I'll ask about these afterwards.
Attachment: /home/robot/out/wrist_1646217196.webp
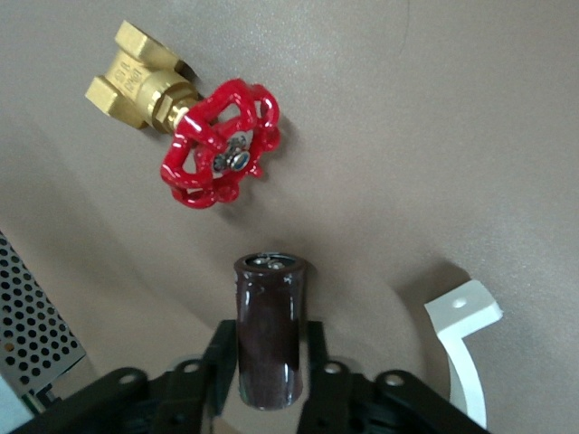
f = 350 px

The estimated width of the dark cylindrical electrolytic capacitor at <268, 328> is 3cm.
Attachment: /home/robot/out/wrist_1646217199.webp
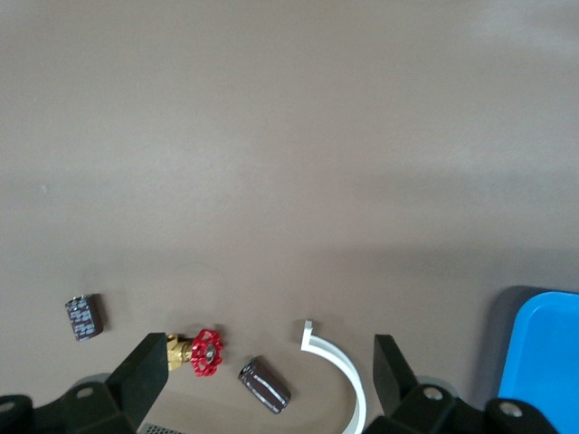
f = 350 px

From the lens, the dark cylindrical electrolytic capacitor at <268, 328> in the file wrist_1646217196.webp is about 14cm away.
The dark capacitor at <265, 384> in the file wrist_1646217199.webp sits 40cm from the camera.
